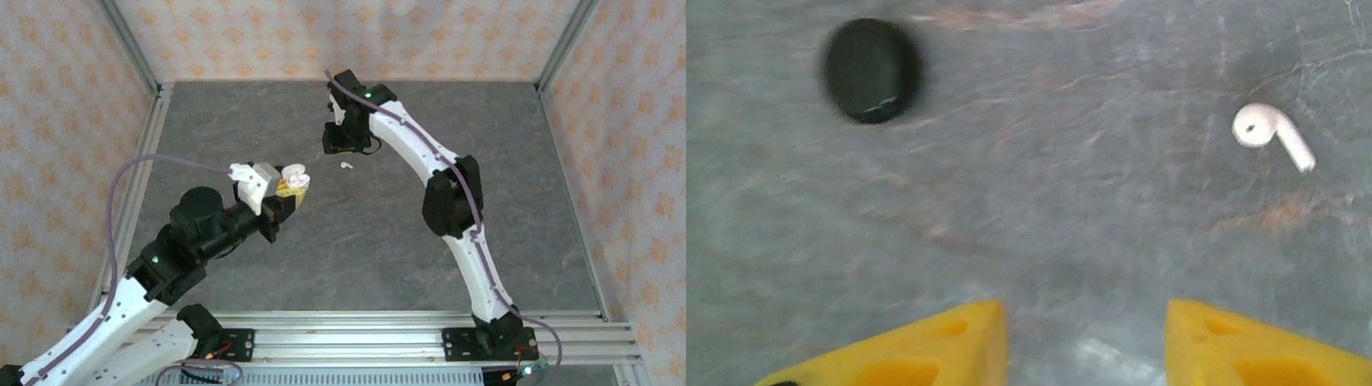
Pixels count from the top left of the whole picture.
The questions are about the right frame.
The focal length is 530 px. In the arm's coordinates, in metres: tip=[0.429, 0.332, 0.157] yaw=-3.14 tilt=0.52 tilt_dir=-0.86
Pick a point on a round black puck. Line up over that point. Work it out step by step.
Round black puck: at (871, 69)
Where the gripper would land: (1197, 191)
Error right in the image ≈ -0.142 m
Error up in the image ≈ 0.050 m
Image right, in the arm's axes = (cos(yaw), sin(yaw)) = (cos(-3.14), sin(-3.14)) = (-1.000, -0.002)
Image up, in the arm's axes = (-sin(yaw), cos(yaw)) = (0.002, -1.000)
Move = error right * image right + error up * image up = -0.142 * (-1.000, -0.002) + 0.050 * (0.002, -1.000) = (0.142, -0.050) m
Target = tip + move = (0.429, 0.332) + (0.142, -0.050) = (0.571, 0.282) m
Length of the move = sqrt(0.142^2 + (-0.050)^2) = 0.151 m
Lined up before the move (within 0.02 m)? 0.151 >= 0.02, so no
